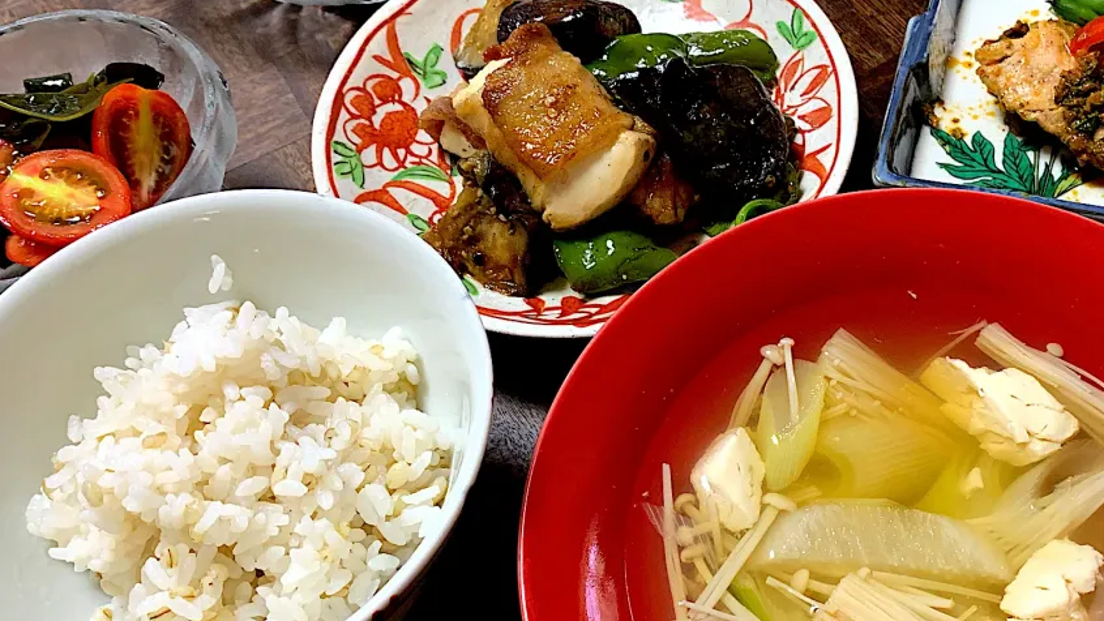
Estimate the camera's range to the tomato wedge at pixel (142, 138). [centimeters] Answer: 45.0
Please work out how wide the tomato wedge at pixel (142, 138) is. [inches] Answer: 1.0
